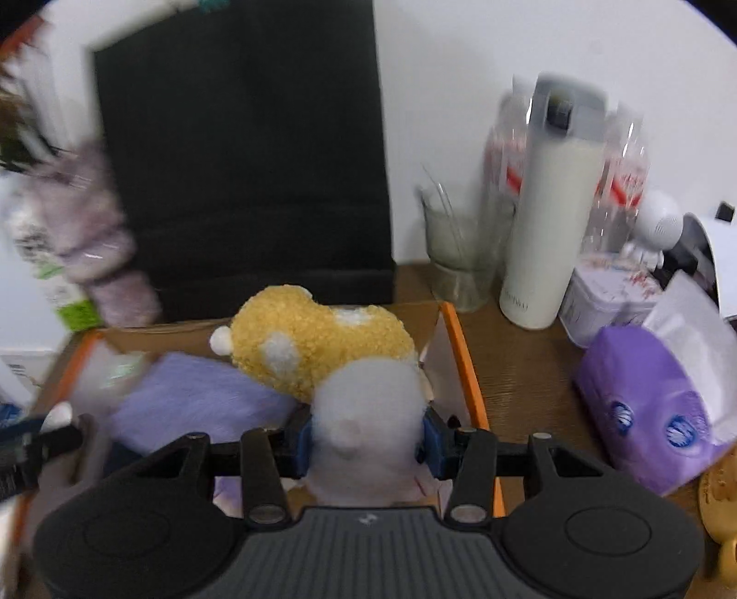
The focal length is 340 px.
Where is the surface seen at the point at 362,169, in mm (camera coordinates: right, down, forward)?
(-6, -115, 223)

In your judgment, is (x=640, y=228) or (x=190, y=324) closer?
(x=190, y=324)

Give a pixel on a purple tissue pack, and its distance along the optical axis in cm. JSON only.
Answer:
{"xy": [653, 406], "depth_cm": 16.9}

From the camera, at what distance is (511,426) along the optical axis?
24.2 cm

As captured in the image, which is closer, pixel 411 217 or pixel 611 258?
pixel 611 258

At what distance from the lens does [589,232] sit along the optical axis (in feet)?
1.050

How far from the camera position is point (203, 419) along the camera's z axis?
0.676 ft

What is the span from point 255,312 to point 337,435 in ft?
0.232

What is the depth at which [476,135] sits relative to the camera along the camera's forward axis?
0.983ft

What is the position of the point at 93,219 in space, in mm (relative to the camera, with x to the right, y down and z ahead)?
(-274, -111, 241)

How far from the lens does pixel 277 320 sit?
0.144 meters

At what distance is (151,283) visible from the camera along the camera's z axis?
29.8 cm

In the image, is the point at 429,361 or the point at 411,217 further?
the point at 411,217

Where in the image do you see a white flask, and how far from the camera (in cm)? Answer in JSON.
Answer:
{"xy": [548, 216], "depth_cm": 23.0}

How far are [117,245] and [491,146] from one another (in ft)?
1.303

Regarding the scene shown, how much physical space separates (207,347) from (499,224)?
28.6 centimetres

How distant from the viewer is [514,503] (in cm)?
19.0

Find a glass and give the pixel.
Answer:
(455, 258)

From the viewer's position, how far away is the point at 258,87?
18.2 centimetres

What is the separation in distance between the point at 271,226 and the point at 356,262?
3.03 inches

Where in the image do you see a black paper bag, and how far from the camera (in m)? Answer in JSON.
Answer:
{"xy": [244, 151], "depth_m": 0.216}
